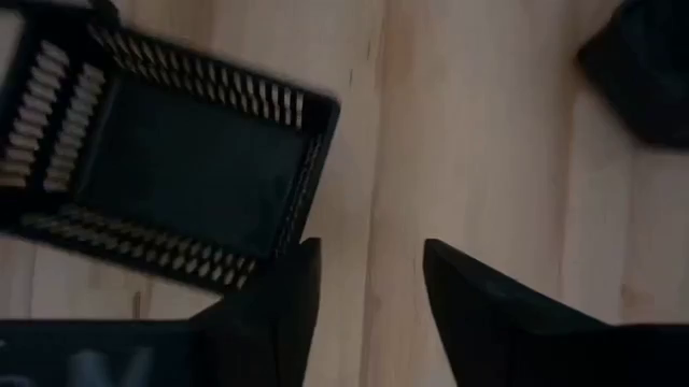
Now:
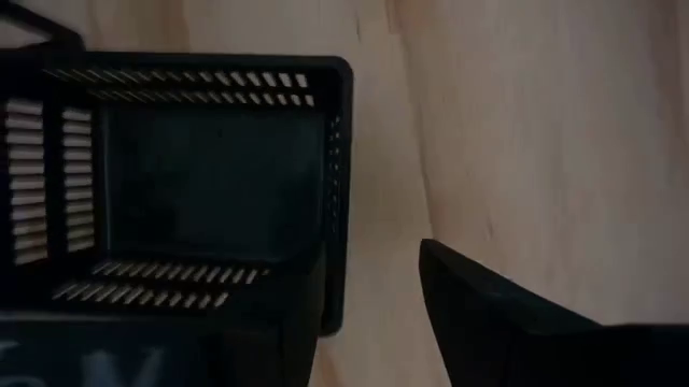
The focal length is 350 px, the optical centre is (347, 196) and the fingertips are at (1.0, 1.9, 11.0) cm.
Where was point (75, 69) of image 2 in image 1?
[117, 39]
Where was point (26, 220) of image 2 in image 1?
[20, 148]
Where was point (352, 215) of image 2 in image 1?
[309, 219]
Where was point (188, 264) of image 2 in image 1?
[150, 228]
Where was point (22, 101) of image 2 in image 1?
[54, 47]
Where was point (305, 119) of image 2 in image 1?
[288, 137]
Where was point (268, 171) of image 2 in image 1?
[245, 169]
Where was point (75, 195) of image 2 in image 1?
[68, 140]
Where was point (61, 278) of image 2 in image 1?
[33, 209]
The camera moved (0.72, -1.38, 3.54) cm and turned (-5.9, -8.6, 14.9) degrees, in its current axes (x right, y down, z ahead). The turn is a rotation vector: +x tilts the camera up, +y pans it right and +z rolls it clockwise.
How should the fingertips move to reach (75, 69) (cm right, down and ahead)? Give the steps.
Match in image 1: (117, 39)
Lens distortion: small
With the camera's turn undone = (117, 39) rotated by (5.9, 8.6, -14.9) degrees = (144, 67)
Parallax in x = 144 - 75 = 69 px
Pixels from centre = 144 - 347 = -203 px
Depth = (focal length · move right - pixels from centre · move ahead) / parallax = (350 · 0.72 - (-203) · 3.54) / 69 = (252 - (-718.62)) / 69 = 970.62 / 69 = 14.1 cm
Right of the camera ≈ -11.1 cm
Down from the camera ≈ -5.2 cm
From the fingertips = (right, down, depth) - fingertips = (-11.1, -5.2, 14.1) - (1.0, 1.9, 11.0) = (-12.1, -7.1, 3.1) cm
Is that point where the fingertips would close? no
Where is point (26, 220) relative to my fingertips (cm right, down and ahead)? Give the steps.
Match in image 1: (20, 148)
Lens distortion: small
With the camera's turn undone = (20, 148) rotated by (5.9, 8.6, -14.9) degrees = (99, 190)
Parallax in x = 99 - 26 = 73 px
Pixels from centre = 99 - 347 = -248 px
Depth = (focal length · move right - pixels from centre · move ahead) / parallax = (350 · 0.72 - (-248) · 3.54) / 73 = (252 - (-877.92)) / 73 = 1129.92 / 73 = 15.5 cm
Right of the camera ≈ -14.4 cm
Down from the camera ≈ 1.1 cm
From the fingertips = (right, down, depth) - fingertips = (-14.4, 1.1, 15.5) - (1.0, 1.9, 11.0) = (-15.4, -0.8, 4.5) cm
Is that point where the fingertips would close? no
